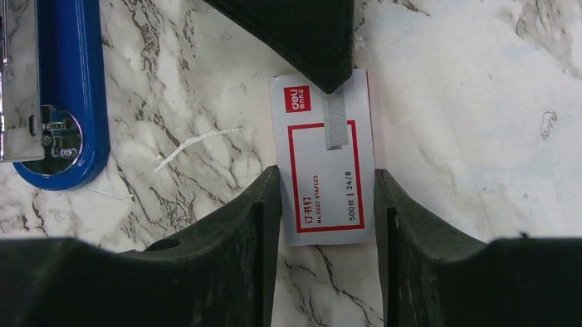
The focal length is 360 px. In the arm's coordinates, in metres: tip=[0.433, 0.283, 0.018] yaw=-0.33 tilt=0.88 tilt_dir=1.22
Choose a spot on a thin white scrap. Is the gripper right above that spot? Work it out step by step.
Thin white scrap: at (196, 139)
Spot straight below the gripper: (331, 175)
Gap right in the picture ~ -0.058 m
Gap up in the picture ~ 0.015 m
Picture right, in the arm's axes = (cos(yaw), sin(yaw)) = (cos(-0.33), sin(-0.33)) = (0.946, -0.324)
Picture up, in the arm's axes = (-sin(yaw), cos(yaw)) = (0.324, 0.946)
Move = gap right * picture right + gap up * picture up = -0.058 * (0.946, -0.324) + 0.015 * (0.324, 0.946) = (-0.050, 0.033) m
Target = tip + move = (0.433, 0.283) + (-0.050, 0.033) = (0.383, 0.316) m
Distance to move = sqrt((-0.050)**2 + 0.033**2) = 0.060 m
Lined up (within 0.02 m)? 0.060 >= 0.02, so no
